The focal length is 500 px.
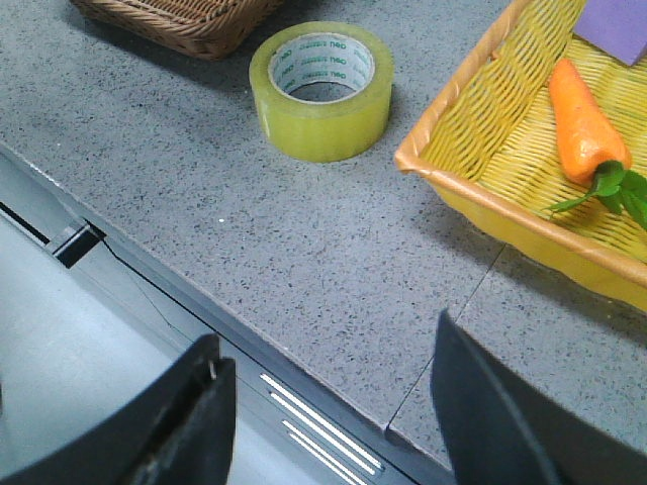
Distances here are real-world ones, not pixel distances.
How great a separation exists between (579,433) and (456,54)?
0.441m

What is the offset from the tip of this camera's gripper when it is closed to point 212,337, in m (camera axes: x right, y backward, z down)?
(-0.026, 0.010, -0.009)

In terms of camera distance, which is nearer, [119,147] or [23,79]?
[119,147]

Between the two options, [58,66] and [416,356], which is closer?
[416,356]

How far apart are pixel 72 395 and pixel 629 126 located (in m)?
1.232

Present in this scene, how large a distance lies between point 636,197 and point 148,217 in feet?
1.069

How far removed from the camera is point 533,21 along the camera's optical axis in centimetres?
40.2

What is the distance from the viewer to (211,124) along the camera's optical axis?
0.421m

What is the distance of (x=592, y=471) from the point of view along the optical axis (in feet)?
0.200

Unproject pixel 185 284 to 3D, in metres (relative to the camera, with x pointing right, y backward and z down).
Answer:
(-0.095, -0.352, 0.038)

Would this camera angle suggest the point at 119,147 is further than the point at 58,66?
No

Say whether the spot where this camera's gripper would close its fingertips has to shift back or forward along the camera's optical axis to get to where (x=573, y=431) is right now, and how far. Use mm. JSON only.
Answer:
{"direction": "back", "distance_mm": 45}

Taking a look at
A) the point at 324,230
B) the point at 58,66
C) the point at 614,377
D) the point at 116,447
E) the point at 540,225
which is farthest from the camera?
the point at 58,66

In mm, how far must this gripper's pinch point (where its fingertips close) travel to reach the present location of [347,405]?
196

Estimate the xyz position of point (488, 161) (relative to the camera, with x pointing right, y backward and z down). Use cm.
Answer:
(12.2, -36.2, -5.0)

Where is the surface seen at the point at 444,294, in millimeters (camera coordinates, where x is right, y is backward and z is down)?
(82, -330, 42)

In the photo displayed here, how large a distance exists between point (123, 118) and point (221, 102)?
8.4 centimetres

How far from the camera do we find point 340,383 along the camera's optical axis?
0.301 meters

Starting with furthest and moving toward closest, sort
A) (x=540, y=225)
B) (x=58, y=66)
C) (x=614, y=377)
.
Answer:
(x=58, y=66) > (x=614, y=377) > (x=540, y=225)

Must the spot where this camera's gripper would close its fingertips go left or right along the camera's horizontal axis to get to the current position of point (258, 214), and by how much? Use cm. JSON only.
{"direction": "left", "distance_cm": 4.9}

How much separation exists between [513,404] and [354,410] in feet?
0.764

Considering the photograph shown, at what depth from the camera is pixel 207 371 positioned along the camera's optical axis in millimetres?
95

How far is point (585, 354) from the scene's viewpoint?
0.306m

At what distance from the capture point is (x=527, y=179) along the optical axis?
1.161ft

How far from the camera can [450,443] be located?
10.3cm

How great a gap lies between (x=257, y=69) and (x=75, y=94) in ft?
0.589

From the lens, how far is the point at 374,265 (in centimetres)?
34.4
